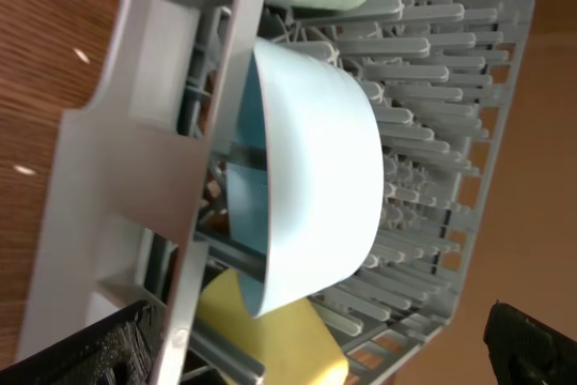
The alignment correction needed for the blue bowl seen at 315,160 in the gripper's own frame is 0.1 inches left and 1.3 inches up.
Measured against the claw, the cup seen at 282,342 lies left.
In the camera picture, the vertical way to aim at the cup seen at 282,342 is down.
The gripper's remaining advance to be level with the blue bowl seen at 315,160 is 1.3 inches.
The axial distance from the jaws to the cup seen at 282,342 is 2.6 inches.
